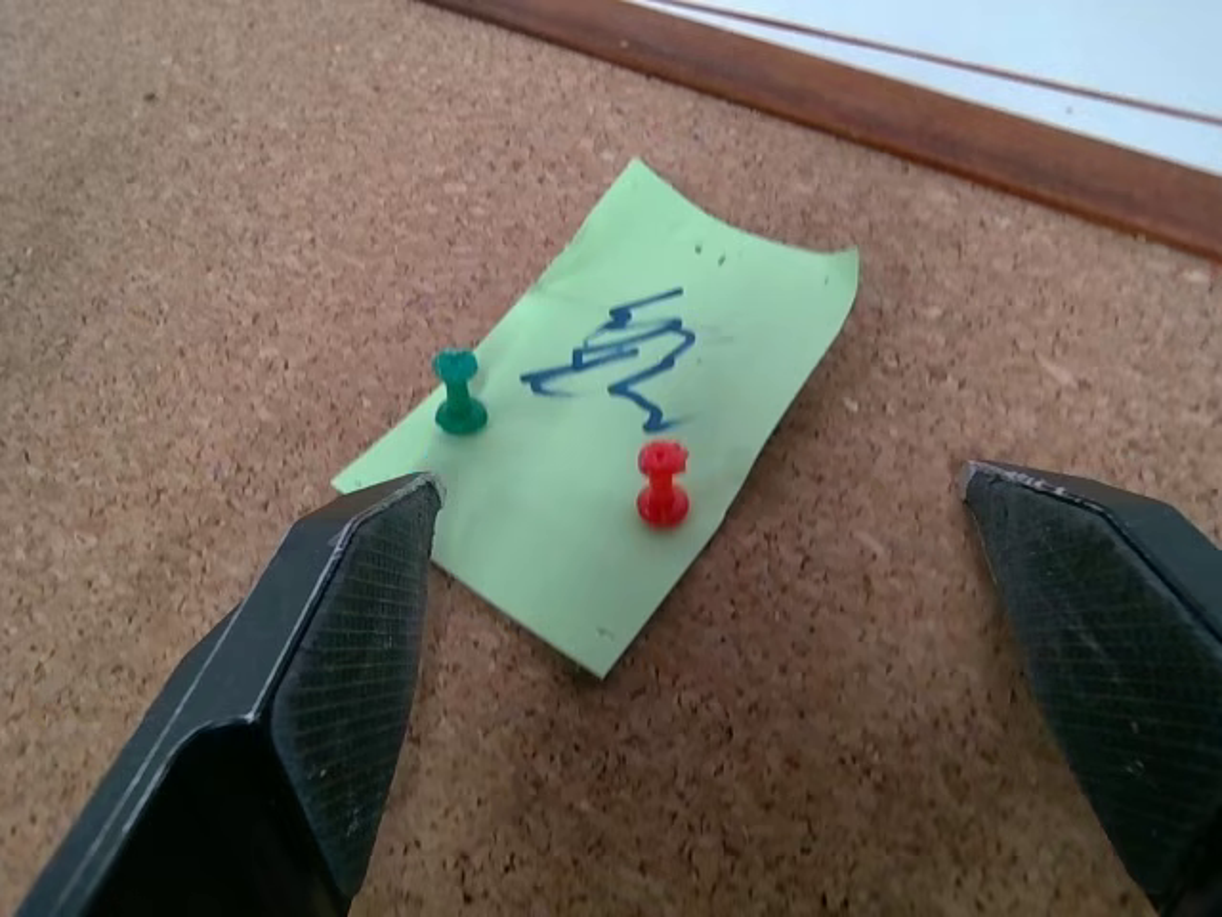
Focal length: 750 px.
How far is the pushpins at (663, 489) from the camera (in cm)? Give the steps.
Real size ≈ 1.3 cm
Edges: (663, 440), (663, 530)
Size in pixels = 530 − 440 = 90 px
Depth = focal length × real size ÷ size in pixels = 750 × 1.3 ÷ 90 = 10.8 cm
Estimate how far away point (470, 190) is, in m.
0.150
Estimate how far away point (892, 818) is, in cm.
8.9
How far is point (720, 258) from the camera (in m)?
0.132
